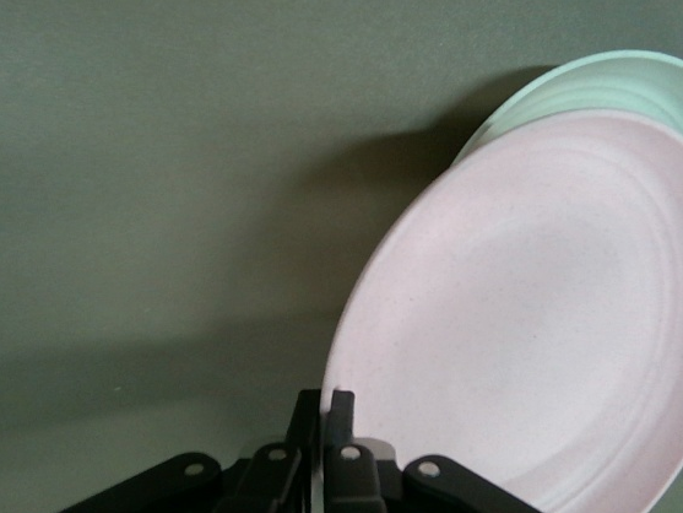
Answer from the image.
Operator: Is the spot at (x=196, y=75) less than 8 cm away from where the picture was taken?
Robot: No.
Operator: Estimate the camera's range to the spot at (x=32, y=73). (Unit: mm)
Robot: 176 mm.
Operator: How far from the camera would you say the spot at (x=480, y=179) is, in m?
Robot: 0.163 m.
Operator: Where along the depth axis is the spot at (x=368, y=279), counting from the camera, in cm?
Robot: 16.0 cm.
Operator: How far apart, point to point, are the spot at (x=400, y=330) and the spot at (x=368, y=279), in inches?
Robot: 0.9 in.
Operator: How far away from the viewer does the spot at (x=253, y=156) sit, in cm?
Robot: 20.4 cm.
